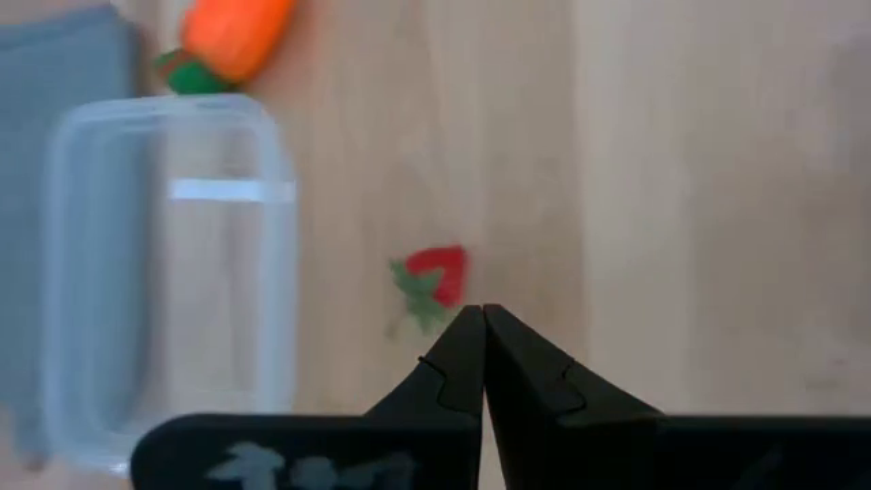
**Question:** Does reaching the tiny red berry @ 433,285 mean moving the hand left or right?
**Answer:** left

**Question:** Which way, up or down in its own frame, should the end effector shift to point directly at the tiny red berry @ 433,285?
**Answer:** down

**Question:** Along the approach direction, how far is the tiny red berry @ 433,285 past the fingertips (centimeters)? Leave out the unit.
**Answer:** 9.9

